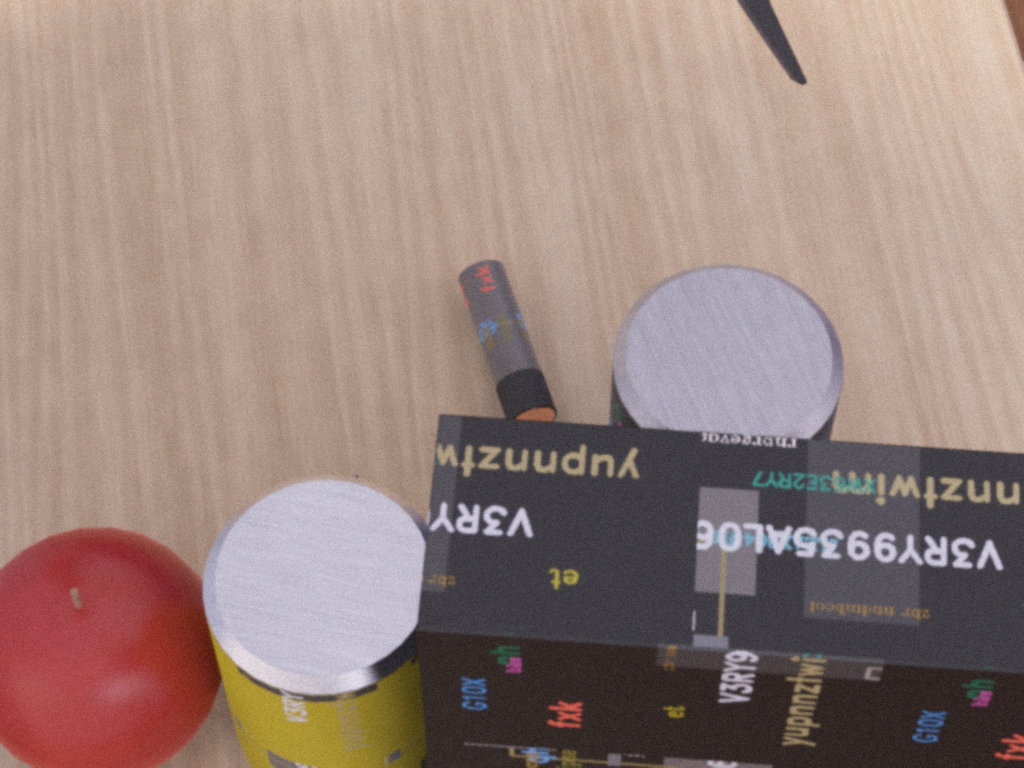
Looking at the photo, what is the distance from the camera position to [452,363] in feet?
3.127

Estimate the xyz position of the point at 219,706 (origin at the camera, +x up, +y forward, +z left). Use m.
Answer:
(-0.110, 0.887, 0.100)

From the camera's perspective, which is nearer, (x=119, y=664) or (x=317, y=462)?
(x=119, y=664)

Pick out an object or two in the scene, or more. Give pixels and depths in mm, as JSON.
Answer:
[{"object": "can", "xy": [321, 625], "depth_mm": 782}]

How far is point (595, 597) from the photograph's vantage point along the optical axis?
26.51 inches

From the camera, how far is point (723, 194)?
0.989 metres

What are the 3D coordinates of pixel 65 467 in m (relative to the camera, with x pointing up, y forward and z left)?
(-0.030, 0.933, 0.161)

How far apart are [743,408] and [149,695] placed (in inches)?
8.21

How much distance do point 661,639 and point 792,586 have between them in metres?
0.038

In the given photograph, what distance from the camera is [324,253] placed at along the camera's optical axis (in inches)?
38.46

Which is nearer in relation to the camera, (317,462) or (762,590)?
(762,590)

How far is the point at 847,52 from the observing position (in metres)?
1.022

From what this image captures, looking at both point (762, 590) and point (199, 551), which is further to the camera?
point (199, 551)

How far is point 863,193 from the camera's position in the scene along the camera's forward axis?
98.9 cm

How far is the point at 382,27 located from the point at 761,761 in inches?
16.01

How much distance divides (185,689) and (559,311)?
0.220 metres

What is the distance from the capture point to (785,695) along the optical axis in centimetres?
68.8

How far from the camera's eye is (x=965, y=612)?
26.41 inches
